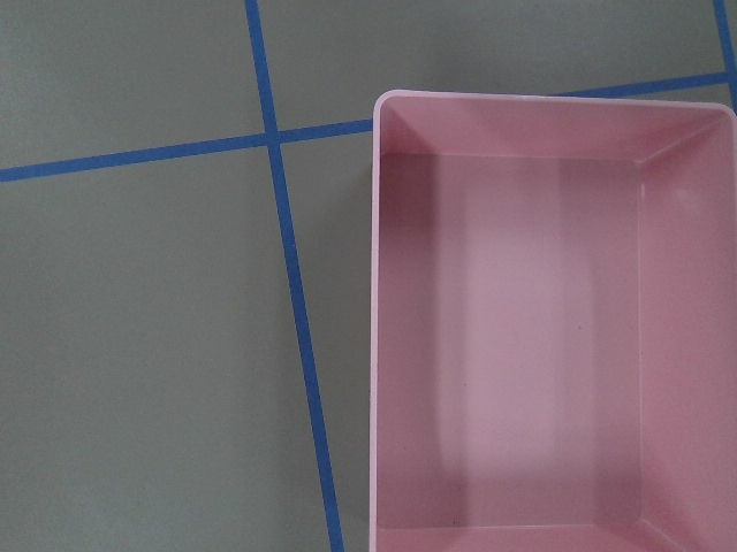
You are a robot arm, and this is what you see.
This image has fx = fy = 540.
Prompt: Do you think pixel x=44, y=493 or pixel x=374, y=411 is closer to the camera?
Response: Pixel x=374, y=411

Prompt: how far away is pixel x=44, y=493 from pixel x=677, y=32
Give it in centimetres.
Response: 64.4 cm

Prompt: Calculate the distance from pixel x=374, y=411 to pixel x=196, y=227. Give it in centimetres.
Response: 21.2 cm

Prompt: Camera distance of pixel x=196, y=227? Give it in centimetres.
Response: 42.8 cm

